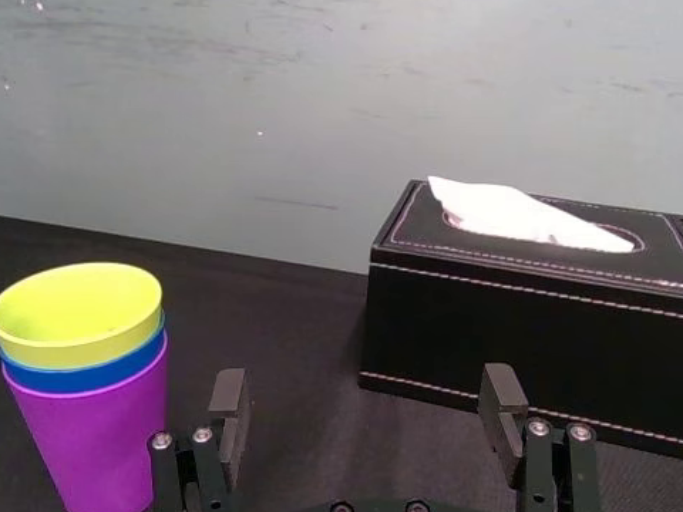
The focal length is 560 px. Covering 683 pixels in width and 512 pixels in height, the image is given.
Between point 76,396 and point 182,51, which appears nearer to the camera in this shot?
point 76,396

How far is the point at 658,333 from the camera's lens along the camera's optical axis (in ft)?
0.896

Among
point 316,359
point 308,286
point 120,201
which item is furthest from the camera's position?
point 120,201

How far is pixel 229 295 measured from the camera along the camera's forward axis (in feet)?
1.419

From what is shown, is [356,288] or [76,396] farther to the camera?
[356,288]

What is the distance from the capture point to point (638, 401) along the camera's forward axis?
29.2 centimetres

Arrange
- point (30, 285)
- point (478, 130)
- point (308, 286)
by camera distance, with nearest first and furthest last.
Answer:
point (30, 285)
point (308, 286)
point (478, 130)

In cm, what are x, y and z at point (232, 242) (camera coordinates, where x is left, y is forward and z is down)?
(15.8, 81.1, -2.0)

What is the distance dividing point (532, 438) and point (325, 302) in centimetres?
28.4

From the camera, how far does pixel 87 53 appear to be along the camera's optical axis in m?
0.754

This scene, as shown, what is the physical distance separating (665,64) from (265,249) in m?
0.526

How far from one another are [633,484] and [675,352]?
7.1 centimetres

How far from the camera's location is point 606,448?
0.305 m

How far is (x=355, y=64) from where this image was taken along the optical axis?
66.1 cm

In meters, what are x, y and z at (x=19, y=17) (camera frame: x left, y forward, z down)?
(0.445, 0.762, -0.329)

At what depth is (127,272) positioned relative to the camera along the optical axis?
0.243 metres

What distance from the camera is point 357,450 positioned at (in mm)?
294

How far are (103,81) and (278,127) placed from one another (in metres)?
0.262

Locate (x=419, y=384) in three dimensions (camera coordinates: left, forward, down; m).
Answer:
(-0.045, 0.328, 0.075)

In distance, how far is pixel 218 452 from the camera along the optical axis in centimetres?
15.4

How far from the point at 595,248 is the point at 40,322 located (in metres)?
0.280

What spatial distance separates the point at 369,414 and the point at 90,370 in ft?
0.554
